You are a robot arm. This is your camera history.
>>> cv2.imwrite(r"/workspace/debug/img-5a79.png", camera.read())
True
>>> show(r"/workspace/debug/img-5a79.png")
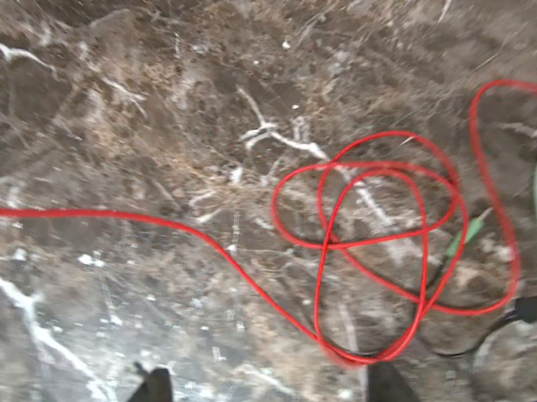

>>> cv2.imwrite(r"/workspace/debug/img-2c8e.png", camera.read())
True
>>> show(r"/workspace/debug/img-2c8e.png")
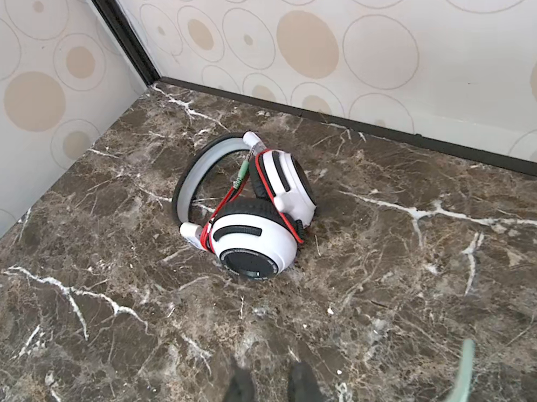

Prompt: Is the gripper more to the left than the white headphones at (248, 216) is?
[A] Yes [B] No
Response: [B]

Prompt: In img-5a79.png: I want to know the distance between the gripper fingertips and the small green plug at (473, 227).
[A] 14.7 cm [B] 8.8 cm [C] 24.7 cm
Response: [C]

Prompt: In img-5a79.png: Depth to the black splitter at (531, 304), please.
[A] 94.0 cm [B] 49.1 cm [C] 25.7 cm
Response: [C]

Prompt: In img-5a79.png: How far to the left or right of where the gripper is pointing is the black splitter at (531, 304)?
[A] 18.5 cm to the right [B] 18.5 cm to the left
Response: [A]

